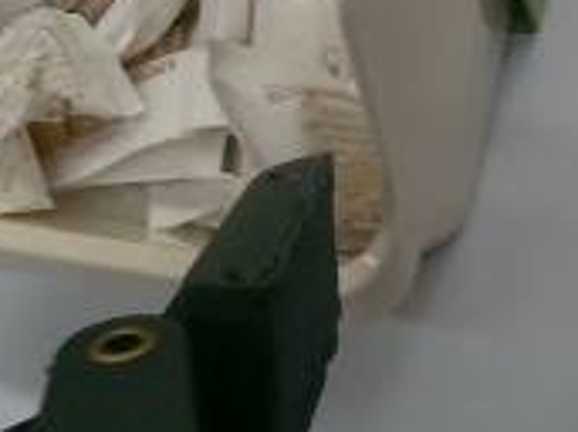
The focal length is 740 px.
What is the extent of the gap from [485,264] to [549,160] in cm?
3.8

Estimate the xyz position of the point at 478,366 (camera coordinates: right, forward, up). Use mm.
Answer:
(46, 177, -37)

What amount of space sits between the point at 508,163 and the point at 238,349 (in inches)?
5.83

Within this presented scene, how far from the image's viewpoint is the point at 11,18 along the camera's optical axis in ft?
0.659

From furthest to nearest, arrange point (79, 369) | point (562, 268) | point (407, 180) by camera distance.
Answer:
point (562, 268), point (407, 180), point (79, 369)

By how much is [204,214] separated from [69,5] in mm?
72

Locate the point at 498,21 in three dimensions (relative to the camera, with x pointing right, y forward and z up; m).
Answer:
(0.059, 0.200, 0.056)

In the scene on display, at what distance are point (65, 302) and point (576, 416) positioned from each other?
146 mm

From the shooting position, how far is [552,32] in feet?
0.738

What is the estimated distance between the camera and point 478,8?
6.78 inches

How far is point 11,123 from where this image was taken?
176mm

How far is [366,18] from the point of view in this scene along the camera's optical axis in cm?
10.6

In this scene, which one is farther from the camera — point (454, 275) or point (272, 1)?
point (454, 275)

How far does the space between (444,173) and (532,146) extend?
5.5 cm

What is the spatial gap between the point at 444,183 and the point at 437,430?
58 millimetres

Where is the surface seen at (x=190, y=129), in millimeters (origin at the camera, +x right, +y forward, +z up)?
(-21, 175, 20)

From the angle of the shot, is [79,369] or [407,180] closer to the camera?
[79,369]

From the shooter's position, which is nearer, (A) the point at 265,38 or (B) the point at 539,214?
(A) the point at 265,38

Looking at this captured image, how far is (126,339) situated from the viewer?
0.245 ft

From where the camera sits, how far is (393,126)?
4.42 inches

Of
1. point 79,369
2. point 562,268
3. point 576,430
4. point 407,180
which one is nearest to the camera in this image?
point 79,369

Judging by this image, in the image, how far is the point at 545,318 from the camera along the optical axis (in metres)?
0.177

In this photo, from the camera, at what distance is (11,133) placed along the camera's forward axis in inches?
6.97
